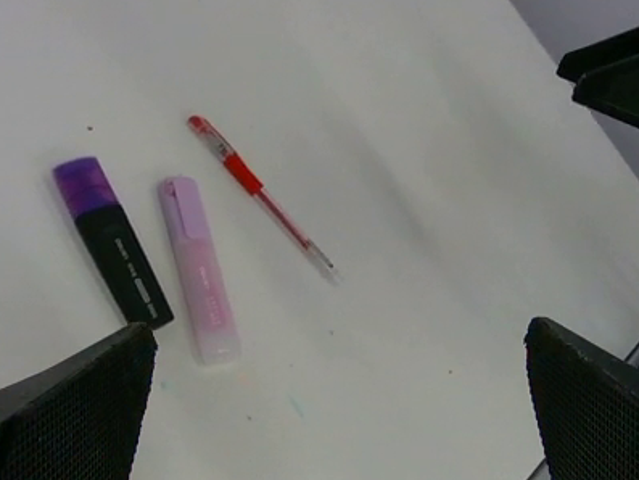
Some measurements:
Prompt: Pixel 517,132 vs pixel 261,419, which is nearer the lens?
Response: pixel 261,419

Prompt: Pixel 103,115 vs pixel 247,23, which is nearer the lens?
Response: pixel 103,115

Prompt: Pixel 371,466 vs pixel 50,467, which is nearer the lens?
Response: pixel 50,467

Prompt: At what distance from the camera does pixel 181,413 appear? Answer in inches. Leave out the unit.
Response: 13

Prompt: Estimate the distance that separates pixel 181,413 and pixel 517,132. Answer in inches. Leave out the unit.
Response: 18

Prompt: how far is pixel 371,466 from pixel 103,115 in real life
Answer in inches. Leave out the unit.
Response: 11

